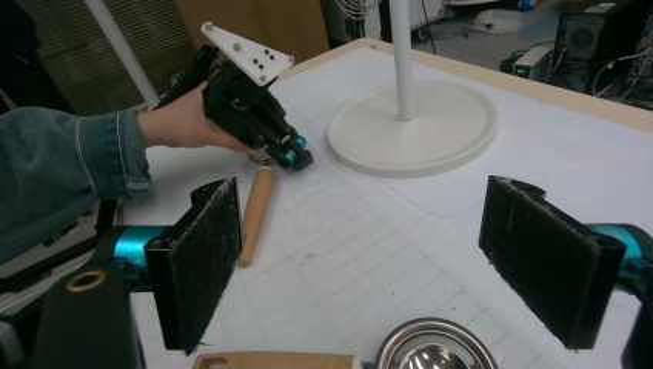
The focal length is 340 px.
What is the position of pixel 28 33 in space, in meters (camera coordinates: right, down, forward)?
(-1.113, -0.562, 1.243)

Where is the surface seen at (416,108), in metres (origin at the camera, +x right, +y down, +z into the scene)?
(0.117, -0.098, 0.437)

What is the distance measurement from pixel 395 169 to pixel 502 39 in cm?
222.3

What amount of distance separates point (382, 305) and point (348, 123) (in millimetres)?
258

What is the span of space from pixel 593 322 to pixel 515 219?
27 mm

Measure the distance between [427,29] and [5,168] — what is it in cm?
258.0

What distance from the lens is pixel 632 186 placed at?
0.28 m

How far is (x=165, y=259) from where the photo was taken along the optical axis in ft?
0.20

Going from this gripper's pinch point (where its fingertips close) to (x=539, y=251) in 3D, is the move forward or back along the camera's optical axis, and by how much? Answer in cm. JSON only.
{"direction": "back", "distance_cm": 3.7}

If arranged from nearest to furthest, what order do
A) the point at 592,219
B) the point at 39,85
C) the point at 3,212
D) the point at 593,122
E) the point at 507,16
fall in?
the point at 592,219, the point at 3,212, the point at 593,122, the point at 39,85, the point at 507,16

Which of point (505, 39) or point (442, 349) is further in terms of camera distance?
point (505, 39)

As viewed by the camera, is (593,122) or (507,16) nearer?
(593,122)

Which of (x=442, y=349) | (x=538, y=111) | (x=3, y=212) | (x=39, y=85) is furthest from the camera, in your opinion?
(x=39, y=85)

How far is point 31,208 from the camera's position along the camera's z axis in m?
0.34

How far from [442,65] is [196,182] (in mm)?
432

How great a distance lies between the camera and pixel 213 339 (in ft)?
0.86

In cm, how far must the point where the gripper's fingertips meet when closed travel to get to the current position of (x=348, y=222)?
21.5

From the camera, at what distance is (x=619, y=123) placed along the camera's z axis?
13.63 inches

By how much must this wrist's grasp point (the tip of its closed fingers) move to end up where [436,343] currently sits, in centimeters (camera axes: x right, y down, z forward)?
(6.1, 9.6, 10.0)

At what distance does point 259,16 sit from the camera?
69.77 inches

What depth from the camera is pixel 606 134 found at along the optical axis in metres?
0.34

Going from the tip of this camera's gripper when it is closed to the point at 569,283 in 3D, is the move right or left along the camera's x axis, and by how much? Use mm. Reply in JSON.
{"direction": "right", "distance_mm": 40}

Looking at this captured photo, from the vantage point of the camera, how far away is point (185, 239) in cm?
6.8

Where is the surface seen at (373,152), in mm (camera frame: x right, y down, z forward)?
(53, -35, 384)

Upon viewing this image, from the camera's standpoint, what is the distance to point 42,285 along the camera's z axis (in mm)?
1282

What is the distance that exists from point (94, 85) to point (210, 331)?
2.56 m

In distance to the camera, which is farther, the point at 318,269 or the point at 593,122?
the point at 593,122
